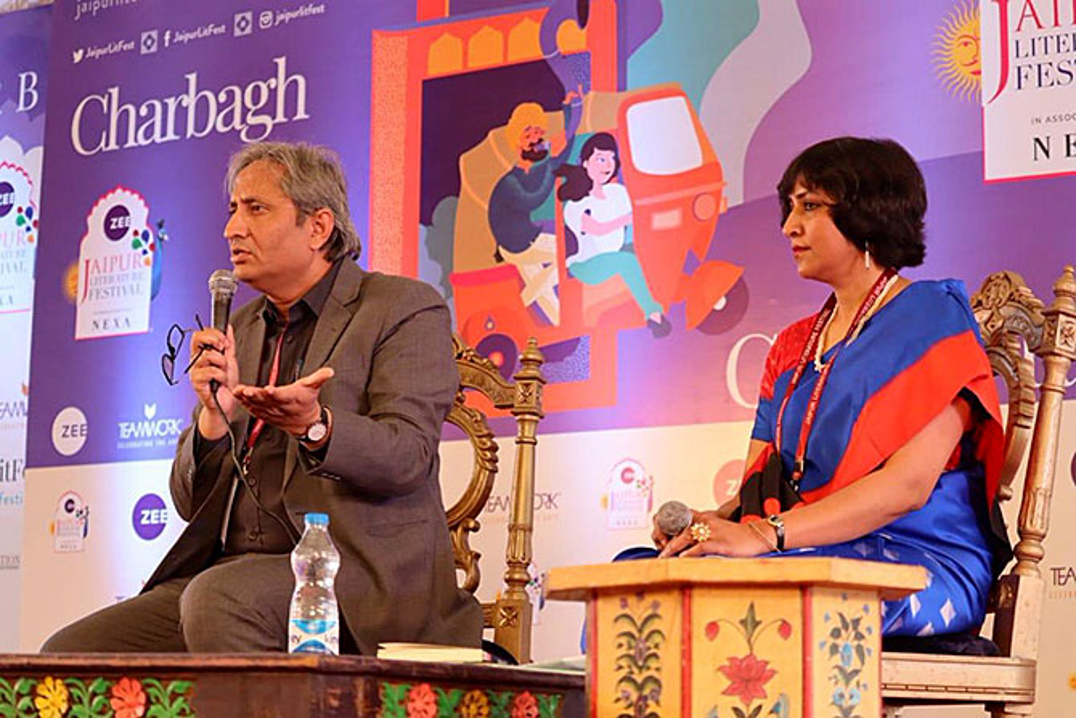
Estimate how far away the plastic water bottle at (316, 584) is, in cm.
388.4
